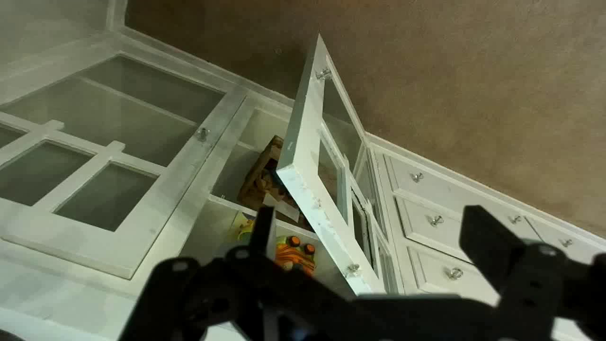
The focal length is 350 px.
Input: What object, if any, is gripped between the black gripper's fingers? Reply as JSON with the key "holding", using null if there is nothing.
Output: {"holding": null}
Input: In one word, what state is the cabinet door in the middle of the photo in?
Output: Open
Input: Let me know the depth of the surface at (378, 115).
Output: 130.4 cm
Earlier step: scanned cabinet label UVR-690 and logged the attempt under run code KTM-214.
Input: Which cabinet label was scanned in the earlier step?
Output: UVR-690
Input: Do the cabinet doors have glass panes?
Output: Yes, they do.
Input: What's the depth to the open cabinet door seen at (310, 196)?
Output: 42.5 cm
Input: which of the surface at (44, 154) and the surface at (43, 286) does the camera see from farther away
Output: the surface at (44, 154)
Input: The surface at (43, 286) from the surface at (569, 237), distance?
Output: 166.9 cm
